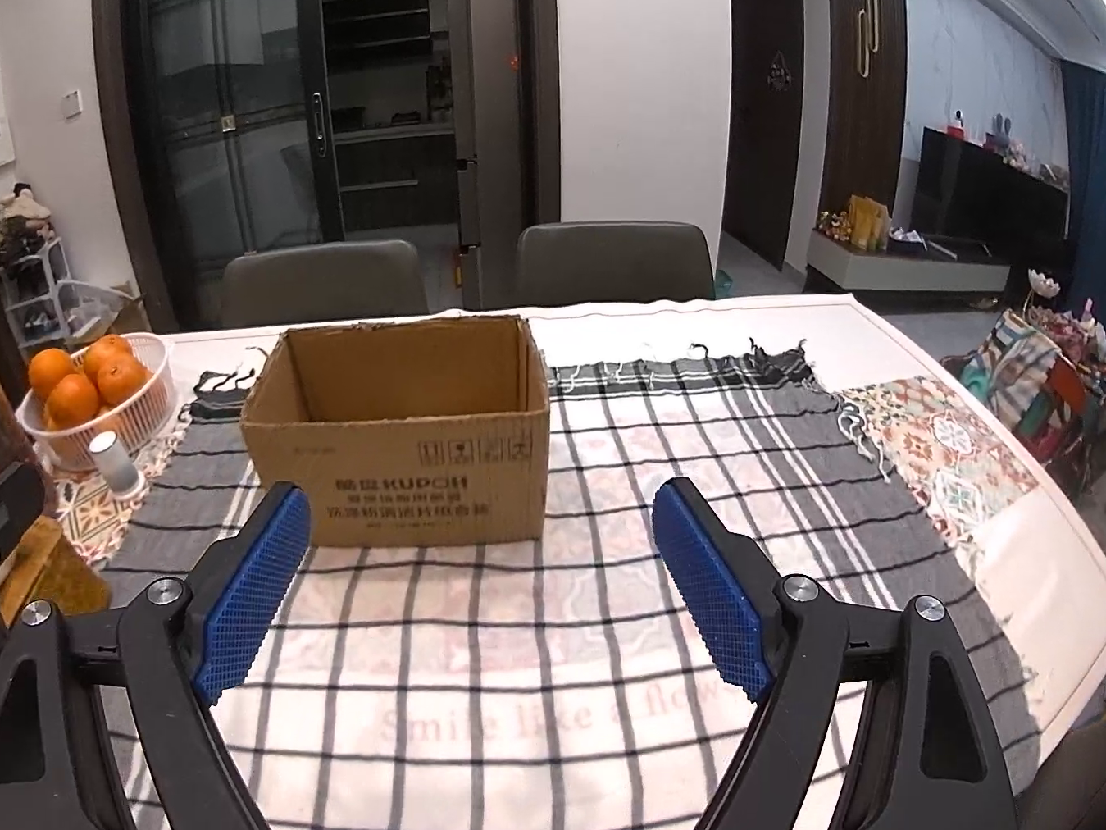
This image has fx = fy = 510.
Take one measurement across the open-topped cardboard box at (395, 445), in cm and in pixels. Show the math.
Physical span ≈ 20.6 cm
Edge pixels: (392, 321), (398, 547)
Apparent span = √((398 - 392)² + (547 - 321)²) = 226 px
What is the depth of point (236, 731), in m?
0.26
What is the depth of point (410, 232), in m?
3.46
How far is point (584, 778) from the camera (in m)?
0.24
